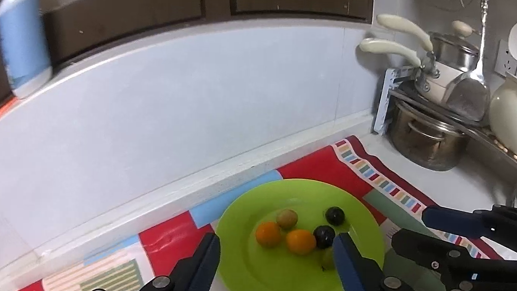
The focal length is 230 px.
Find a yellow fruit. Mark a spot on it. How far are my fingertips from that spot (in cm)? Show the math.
Where the fingertips would meet: pixel (276, 238), depth ≈ 13.1 cm
Yellow fruit: pixel (301, 241), depth ≈ 26.9 cm
Forward = object depth - fingertip depth = 26.9 - 13.1 = 13.8 cm
Right of the fingertips ≈ 3.0 cm
Down from the fingertips ≈ 4.1 cm
Distance = √(forward² + right² + down²) = √(13.8² + 3.0² + 4.1²) = 14.7 cm
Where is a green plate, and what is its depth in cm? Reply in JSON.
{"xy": [280, 284], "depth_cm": 25.2}
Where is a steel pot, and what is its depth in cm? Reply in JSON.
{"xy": [424, 139], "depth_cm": 39.3}
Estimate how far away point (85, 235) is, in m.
0.240
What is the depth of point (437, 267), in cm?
9.6
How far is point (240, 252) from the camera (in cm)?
27.9
